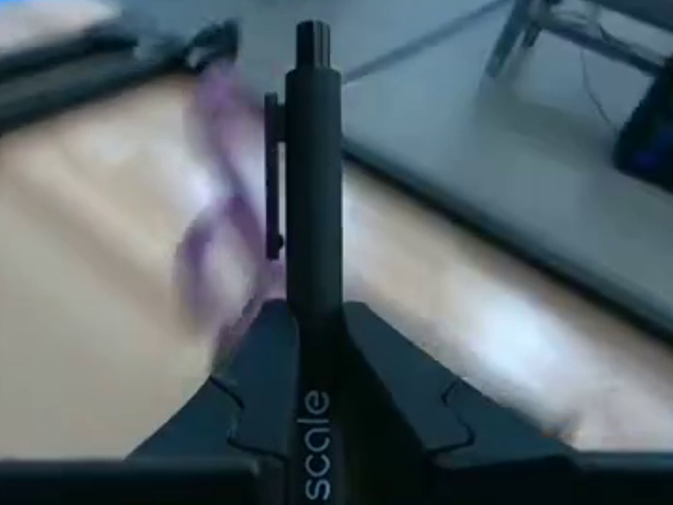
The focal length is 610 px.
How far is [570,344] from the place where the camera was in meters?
0.388

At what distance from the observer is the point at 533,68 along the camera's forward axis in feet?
10.195

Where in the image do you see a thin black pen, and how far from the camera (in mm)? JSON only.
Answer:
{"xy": [310, 179], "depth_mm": 106}

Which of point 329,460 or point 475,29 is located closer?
point 329,460

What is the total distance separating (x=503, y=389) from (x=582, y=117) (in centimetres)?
280.0

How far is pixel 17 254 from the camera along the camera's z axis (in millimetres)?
324

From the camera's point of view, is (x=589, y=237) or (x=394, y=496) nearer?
(x=394, y=496)

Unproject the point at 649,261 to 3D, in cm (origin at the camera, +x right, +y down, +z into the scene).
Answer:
(106.8, 2.9, 221.7)

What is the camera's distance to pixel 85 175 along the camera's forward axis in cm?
38.8

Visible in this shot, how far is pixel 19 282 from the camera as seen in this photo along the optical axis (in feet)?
1.017

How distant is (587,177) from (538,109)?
0.487 metres

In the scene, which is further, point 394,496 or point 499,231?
point 499,231

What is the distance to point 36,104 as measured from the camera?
0.415 meters

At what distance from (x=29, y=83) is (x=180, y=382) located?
0.284 m

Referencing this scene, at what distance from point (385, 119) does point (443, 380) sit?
2448 millimetres

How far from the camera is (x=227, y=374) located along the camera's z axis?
0.252ft

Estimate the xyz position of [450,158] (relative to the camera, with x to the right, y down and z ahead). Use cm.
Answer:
(42.6, -35.7, 236.2)

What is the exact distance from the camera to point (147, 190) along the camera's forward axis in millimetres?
392
